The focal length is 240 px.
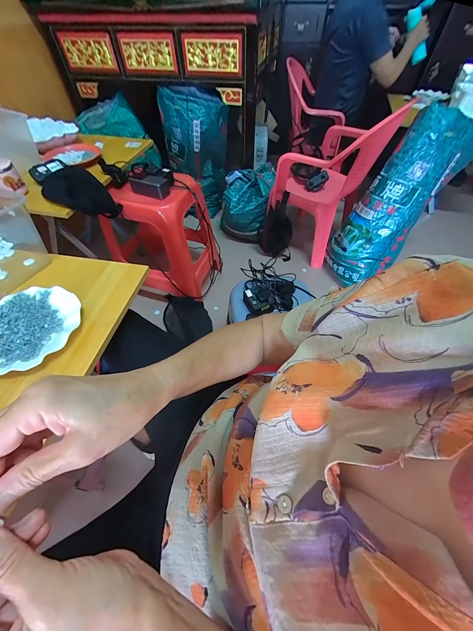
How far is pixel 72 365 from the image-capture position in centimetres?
43.1

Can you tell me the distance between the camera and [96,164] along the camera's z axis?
2.594 feet

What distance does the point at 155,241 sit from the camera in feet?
3.49

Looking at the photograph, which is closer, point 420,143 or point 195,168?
point 420,143

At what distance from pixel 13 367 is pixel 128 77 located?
1255mm

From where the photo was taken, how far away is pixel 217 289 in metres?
1.17

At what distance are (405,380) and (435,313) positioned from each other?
0.06 m

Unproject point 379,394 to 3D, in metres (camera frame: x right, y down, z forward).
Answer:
(0.111, 0.062, 0.190)

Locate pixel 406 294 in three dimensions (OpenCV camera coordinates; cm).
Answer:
(14.6, -1.8, 21.1)

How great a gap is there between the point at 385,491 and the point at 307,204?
110.7 cm

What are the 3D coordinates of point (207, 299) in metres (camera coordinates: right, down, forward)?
(-0.132, -0.071, 1.119)

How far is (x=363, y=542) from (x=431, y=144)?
3.282 feet

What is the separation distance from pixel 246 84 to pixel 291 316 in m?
1.12

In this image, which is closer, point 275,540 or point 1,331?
point 275,540

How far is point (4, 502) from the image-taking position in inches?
6.03

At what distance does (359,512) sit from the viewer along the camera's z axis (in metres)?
0.18

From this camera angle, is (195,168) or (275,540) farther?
(195,168)

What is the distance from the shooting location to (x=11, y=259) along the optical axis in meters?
0.56

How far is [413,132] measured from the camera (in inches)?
29.04

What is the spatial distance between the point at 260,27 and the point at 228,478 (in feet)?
4.44

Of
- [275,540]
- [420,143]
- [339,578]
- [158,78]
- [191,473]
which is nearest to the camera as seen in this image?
[339,578]

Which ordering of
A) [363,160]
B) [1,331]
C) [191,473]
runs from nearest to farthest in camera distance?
[191,473]
[1,331]
[363,160]

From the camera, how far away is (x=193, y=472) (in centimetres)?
31.1
